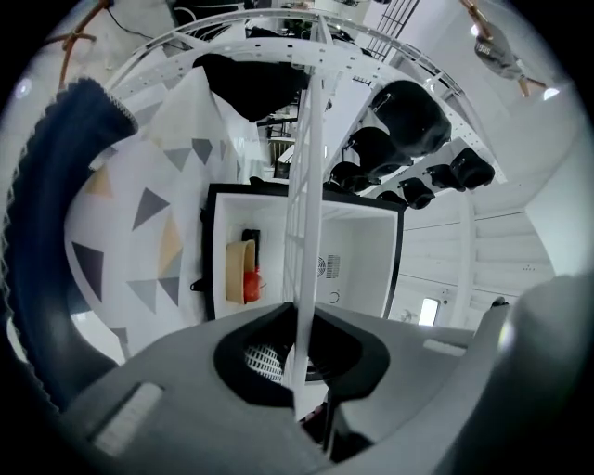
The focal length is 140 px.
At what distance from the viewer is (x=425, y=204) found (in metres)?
0.638

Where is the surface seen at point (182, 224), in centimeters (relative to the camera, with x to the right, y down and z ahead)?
(-18.0, -1.5, 18.7)

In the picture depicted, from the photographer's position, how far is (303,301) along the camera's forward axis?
83mm

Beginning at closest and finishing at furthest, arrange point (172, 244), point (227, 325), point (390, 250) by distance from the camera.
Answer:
point (227, 325) → point (172, 244) → point (390, 250)

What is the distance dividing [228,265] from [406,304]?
2.549 meters

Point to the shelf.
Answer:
(305, 168)

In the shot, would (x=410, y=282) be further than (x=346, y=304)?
Yes

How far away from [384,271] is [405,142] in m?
0.332

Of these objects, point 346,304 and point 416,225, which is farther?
point 416,225

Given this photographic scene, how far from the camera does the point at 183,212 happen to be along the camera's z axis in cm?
18.8

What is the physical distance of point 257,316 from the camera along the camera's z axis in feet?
0.256

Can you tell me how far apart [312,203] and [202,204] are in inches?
10.24

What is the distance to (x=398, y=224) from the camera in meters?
0.301

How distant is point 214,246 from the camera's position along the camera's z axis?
255 mm

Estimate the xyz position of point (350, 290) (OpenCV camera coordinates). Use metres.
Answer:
(0.192, 0.200, 0.456)

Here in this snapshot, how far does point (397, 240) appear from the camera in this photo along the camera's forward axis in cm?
30.1

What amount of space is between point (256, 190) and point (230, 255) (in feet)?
0.510

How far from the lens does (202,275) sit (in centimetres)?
24.8
